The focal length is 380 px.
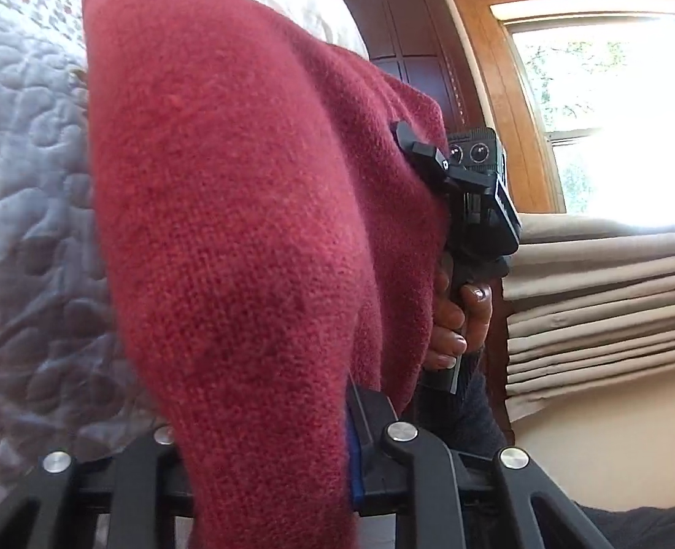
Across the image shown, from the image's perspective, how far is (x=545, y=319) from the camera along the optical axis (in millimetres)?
959

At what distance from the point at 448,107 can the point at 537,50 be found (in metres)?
0.586

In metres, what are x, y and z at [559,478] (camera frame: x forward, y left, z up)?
(0.964, -0.769, -0.670)

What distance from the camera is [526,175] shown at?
3.635 feet

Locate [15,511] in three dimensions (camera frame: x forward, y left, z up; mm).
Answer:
(43, 62, -50)

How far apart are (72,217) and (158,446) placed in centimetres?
13.7

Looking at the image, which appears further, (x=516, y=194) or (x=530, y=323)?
(x=516, y=194)

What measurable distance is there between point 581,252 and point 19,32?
118.2 centimetres

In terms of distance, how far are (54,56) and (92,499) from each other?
0.252m

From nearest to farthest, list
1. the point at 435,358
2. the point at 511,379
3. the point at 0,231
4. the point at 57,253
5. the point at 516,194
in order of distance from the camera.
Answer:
the point at 0,231 → the point at 57,253 → the point at 435,358 → the point at 511,379 → the point at 516,194

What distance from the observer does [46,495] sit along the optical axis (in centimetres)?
5.0

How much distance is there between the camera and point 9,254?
11.8cm

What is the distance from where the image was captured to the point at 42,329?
0.414 ft

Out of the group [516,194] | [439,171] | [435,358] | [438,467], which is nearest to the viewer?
[438,467]

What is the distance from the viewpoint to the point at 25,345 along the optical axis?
11.7 centimetres

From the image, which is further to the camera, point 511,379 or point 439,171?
point 511,379

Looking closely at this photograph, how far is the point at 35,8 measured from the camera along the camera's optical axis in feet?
0.537

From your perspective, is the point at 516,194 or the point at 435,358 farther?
the point at 516,194

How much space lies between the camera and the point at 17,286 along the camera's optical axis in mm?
119

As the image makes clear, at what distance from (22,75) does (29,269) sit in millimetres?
121

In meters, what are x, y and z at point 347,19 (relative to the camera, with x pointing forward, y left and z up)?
(0.947, -0.055, 0.762)

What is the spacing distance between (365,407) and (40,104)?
0.698ft

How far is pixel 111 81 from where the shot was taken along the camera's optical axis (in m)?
0.084
